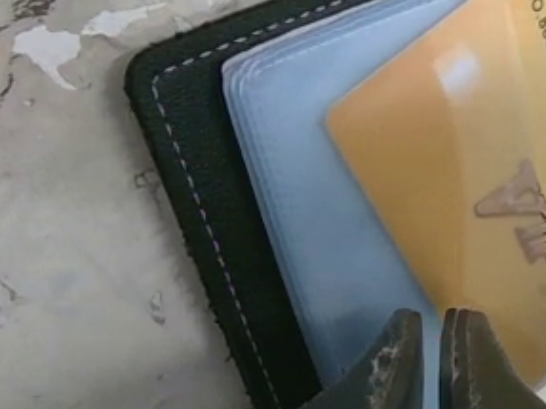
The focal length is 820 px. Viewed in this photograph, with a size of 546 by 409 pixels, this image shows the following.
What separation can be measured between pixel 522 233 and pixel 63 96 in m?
0.089

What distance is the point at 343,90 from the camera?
13.6 centimetres

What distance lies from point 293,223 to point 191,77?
0.029m

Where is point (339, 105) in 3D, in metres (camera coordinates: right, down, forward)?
(0.011, -0.016, 0.137)

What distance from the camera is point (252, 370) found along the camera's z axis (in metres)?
0.145

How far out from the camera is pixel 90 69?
0.125 metres

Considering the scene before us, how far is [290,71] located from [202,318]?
4.4 centimetres

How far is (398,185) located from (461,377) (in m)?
0.049

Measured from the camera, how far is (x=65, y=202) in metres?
0.129

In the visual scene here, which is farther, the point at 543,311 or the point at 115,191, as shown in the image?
the point at 543,311

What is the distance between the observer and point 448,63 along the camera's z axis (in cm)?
14.4

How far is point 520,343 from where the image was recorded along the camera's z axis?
169 millimetres

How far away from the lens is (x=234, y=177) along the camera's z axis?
0.133m

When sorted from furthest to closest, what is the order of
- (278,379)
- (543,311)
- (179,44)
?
(543,311) > (278,379) > (179,44)

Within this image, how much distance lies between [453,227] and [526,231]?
0.062 ft

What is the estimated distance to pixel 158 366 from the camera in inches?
5.60

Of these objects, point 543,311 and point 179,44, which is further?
point 543,311

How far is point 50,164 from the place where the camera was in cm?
12.6

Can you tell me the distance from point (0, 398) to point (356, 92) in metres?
0.070

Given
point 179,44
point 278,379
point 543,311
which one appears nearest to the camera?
point 179,44

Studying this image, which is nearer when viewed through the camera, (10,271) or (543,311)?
(10,271)

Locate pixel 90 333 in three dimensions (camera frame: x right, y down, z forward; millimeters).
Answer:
(-27, 20, 136)

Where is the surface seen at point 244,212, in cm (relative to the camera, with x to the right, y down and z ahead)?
(-0.4, 0.1, 13.6)
